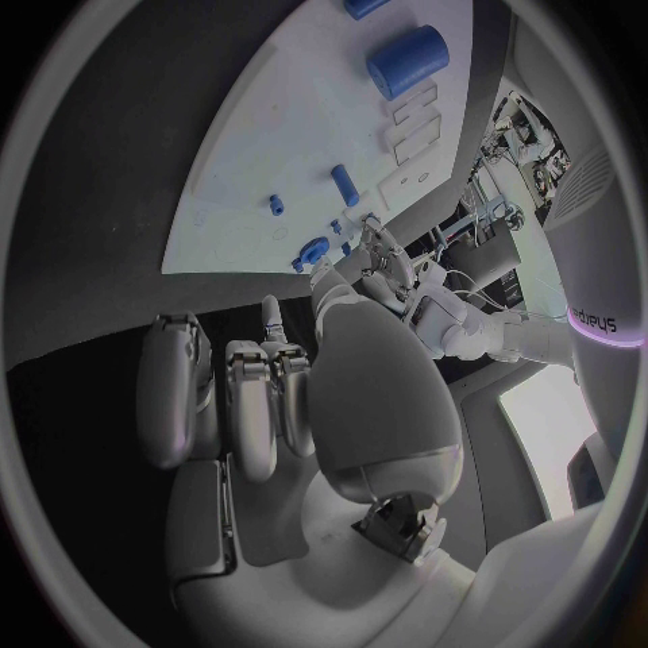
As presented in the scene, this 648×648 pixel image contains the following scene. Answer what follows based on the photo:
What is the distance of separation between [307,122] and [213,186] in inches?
3.30

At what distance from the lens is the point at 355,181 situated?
8.41 inches

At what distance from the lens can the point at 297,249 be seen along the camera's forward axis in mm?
309

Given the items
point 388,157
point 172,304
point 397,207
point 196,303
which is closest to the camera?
point 388,157

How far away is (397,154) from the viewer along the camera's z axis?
16.4cm

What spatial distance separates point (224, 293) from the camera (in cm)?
31.6

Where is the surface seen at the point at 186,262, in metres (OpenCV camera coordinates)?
(-0.163, -0.060, 0.185)

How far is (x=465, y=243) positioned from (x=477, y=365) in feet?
5.230

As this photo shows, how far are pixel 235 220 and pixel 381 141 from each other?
0.184 m

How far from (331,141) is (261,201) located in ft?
0.268

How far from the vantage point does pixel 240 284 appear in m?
0.323

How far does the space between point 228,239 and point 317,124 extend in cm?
14.5

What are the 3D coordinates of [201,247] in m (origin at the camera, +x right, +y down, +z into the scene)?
(-0.138, -0.071, 0.181)

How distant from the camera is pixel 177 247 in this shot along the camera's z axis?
0.157 m

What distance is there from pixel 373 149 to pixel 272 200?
0.129m

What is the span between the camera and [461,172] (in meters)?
0.295

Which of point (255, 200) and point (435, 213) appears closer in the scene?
point (255, 200)

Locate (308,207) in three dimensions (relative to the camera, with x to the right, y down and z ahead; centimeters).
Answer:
(-1.3, -11.8, 21.4)

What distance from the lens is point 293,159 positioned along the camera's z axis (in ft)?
0.441

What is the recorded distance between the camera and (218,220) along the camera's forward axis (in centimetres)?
16.3

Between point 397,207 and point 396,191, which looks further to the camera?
point 397,207

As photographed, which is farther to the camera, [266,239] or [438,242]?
[438,242]

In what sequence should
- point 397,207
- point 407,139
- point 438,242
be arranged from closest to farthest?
1. point 407,139
2. point 397,207
3. point 438,242
